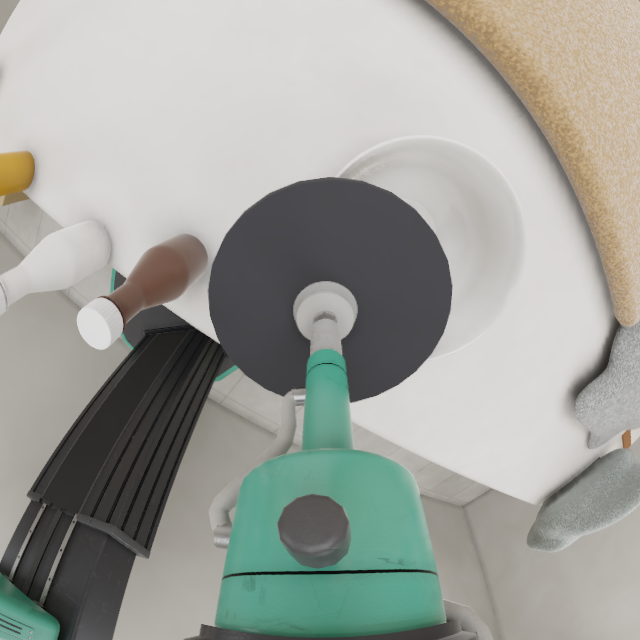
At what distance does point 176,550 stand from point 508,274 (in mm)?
1130

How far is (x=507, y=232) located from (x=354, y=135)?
162 mm

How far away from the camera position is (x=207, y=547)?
756mm

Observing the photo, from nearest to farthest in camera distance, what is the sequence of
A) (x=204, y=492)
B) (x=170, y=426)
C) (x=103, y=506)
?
(x=103, y=506) < (x=170, y=426) < (x=204, y=492)

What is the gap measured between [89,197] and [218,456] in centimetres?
114.2

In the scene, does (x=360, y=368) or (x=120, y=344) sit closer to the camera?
(x=360, y=368)

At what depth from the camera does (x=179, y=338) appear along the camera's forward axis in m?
0.81

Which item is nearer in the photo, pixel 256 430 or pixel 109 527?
pixel 109 527

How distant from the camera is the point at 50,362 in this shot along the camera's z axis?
0.81 m

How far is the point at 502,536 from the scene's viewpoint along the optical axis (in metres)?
1.50

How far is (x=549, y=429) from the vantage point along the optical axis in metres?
0.44

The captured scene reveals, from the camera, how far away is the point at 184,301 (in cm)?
31.0

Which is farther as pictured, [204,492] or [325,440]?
[204,492]

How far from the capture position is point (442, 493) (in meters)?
1.83

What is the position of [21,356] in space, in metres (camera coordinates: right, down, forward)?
(-1.163, 0.142, 0.705)

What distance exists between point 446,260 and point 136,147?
12.38 inches

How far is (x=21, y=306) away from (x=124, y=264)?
1217 millimetres

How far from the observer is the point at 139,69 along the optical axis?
0.18 meters

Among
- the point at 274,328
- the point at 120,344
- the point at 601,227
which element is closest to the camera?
the point at 274,328

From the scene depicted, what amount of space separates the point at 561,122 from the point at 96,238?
1.644 feet

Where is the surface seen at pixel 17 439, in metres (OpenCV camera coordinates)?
(-0.989, 0.391, 0.523)

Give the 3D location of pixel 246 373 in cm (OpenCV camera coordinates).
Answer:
(-5.7, 4.2, 22.0)

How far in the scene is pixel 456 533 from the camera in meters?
1.65
